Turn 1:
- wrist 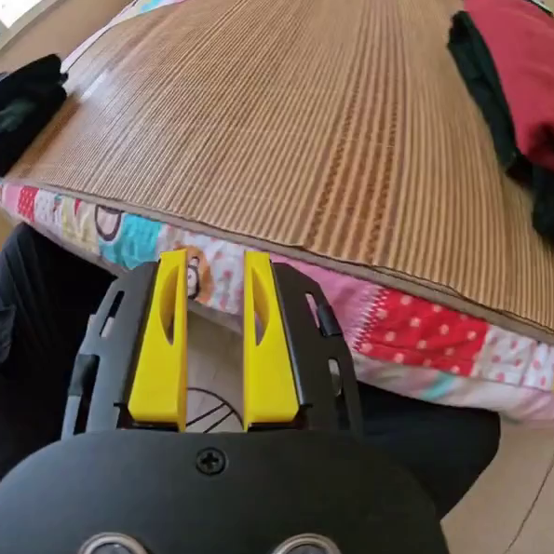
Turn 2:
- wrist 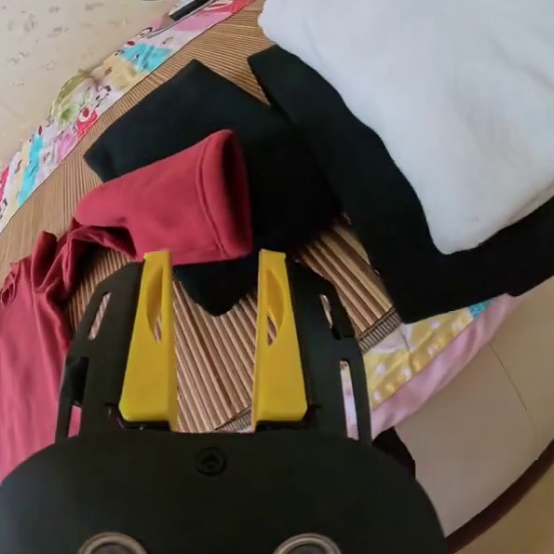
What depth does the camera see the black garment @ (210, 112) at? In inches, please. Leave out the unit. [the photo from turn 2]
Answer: 8.5
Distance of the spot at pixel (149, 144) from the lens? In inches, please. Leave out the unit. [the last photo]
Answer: 8.9
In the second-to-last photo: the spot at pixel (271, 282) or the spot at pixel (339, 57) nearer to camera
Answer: spot at pixel (271, 282)
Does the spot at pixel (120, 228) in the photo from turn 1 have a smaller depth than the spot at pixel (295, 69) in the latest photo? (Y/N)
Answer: N.
